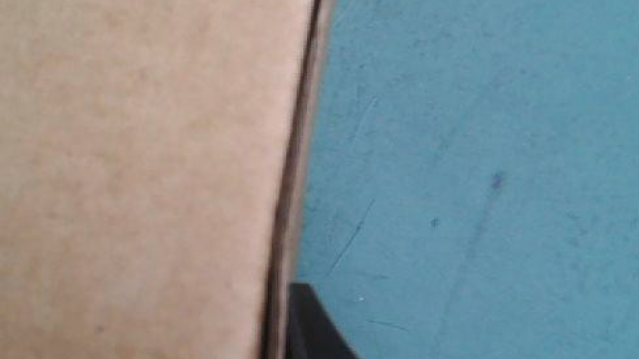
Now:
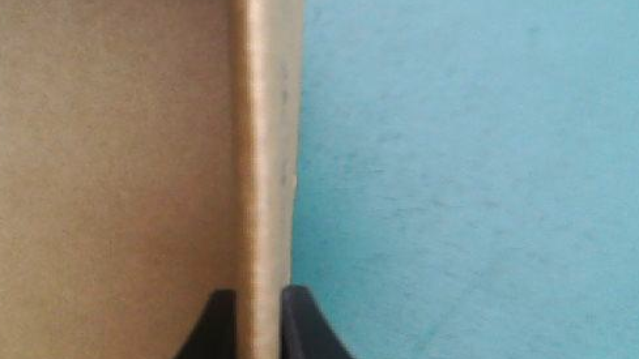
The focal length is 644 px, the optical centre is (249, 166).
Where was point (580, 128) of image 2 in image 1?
out of view
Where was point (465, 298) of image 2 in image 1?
[476, 106]
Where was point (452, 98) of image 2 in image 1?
out of view
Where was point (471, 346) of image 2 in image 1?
[483, 143]
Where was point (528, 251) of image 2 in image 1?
[520, 68]
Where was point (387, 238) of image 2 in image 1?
[411, 62]
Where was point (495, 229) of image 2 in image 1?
[493, 52]
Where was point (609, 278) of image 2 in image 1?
[584, 86]
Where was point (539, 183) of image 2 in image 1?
[522, 17]
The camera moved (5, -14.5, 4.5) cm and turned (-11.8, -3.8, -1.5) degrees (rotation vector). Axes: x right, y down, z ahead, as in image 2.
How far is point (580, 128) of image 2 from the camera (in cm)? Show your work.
In image 1: out of view, so can't triangulate
Estimated depth ≈ 25.3 cm
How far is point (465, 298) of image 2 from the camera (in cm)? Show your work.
In image 1: (476, 106)
Lens distortion: small
With the camera's turn undone = (476, 106) rotated by (11.8, 3.8, 1.5) degrees = (539, -29)
Parallax in y = -29 - 298 = -327 px
Pixels from centre = -29 - 166 = -195 px
Depth = (focal length * move down - pixels from centre * move ahead) / parallax = (644 * (-14.5) - (-195) * 4.5) / (-327) = (-9338 - (-877.5)) / (-327) = -8460.5 / (-327) = 25.9 cm
